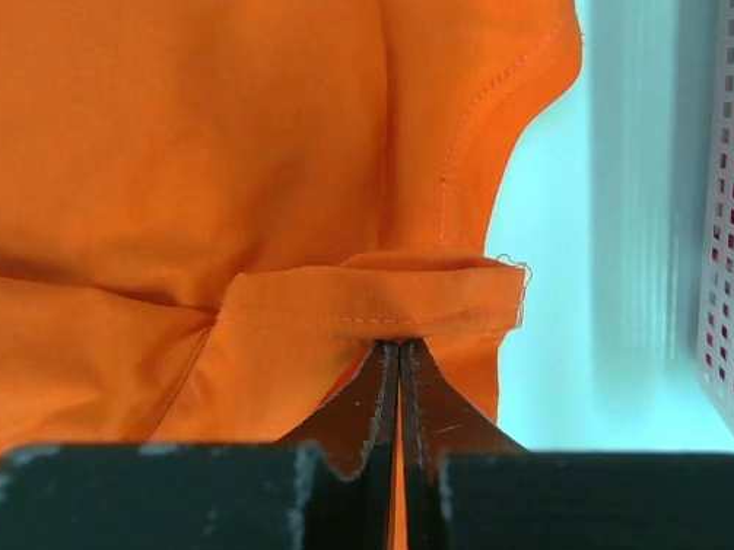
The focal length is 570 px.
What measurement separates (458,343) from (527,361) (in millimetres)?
137

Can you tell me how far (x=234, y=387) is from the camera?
0.184 metres

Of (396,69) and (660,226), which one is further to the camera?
(660,226)

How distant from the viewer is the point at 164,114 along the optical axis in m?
0.214

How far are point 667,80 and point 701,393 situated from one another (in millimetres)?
164

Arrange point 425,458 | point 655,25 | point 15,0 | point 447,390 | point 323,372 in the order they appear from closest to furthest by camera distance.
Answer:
1. point 425,458
2. point 447,390
3. point 323,372
4. point 15,0
5. point 655,25

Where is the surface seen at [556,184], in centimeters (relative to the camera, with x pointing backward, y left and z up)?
(-24.9, -8.5, 4.0)

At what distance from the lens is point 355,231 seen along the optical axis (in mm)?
238

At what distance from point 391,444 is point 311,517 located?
4.9 centimetres

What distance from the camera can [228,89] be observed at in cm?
21.6

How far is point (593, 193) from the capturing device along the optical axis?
0.252 m

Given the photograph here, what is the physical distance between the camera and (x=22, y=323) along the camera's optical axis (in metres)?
0.218

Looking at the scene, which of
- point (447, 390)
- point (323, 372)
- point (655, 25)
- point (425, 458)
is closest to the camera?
point (425, 458)

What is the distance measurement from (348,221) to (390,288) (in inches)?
3.71

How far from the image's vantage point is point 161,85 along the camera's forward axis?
21.2cm

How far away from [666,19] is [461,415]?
0.729 ft

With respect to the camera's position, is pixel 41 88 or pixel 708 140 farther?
pixel 708 140

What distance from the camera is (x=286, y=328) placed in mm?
164

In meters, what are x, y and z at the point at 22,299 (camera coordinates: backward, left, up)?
(-0.218, 0.127, -0.009)

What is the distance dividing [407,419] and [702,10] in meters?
0.237

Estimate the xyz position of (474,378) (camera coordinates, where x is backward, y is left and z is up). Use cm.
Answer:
(-16.0, -3.1, -2.9)

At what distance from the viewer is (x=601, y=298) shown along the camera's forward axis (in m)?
0.268

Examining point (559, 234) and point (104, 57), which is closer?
point (104, 57)
